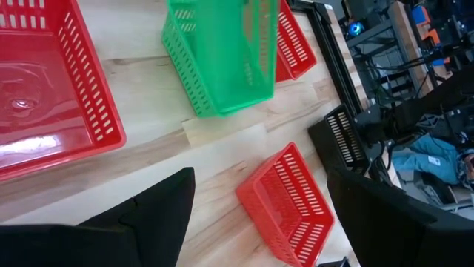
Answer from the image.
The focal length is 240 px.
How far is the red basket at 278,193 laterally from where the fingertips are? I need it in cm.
right: 5.4
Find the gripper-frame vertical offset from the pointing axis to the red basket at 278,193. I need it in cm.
down: 16.9
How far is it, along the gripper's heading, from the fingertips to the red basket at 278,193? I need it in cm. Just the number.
24.3
